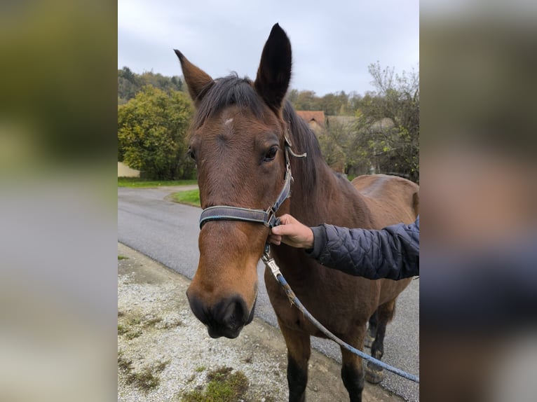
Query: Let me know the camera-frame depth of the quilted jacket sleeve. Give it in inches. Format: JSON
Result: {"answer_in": 36.6}
